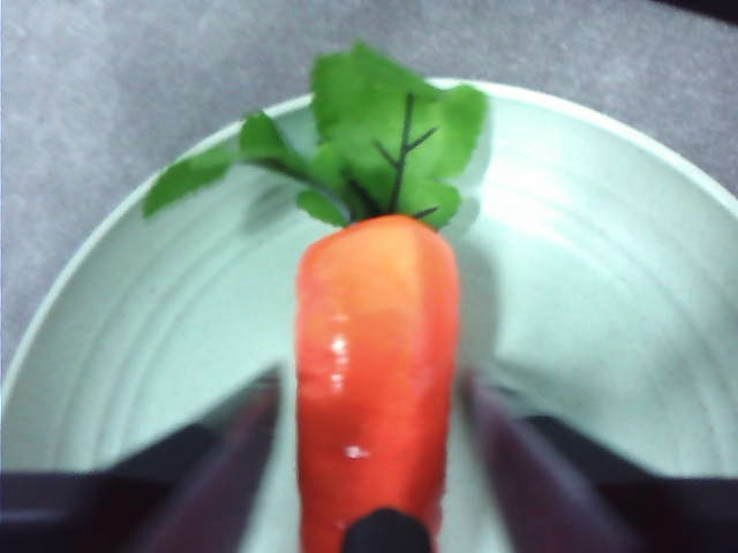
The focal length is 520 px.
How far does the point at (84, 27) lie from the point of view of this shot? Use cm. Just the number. 20.5
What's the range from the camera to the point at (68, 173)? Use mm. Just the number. 184
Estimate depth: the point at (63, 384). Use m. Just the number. 0.147
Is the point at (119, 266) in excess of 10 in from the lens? No.
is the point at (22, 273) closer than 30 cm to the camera Yes.
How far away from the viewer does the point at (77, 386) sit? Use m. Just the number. 0.149
